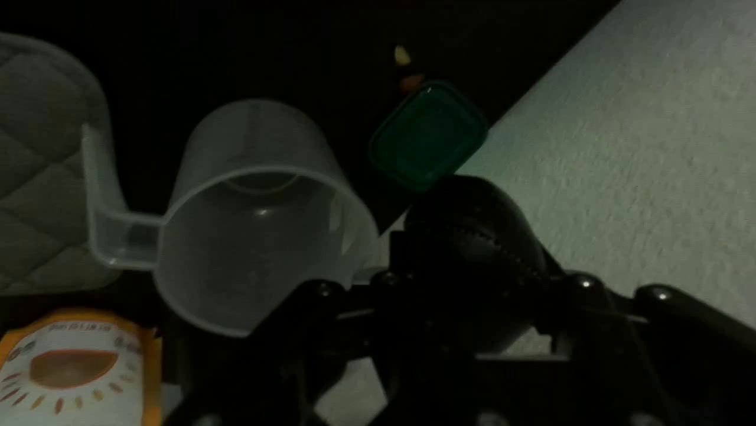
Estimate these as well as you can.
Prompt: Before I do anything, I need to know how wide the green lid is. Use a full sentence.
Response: Side to side, the width of the green lid is about 9.0 cm.

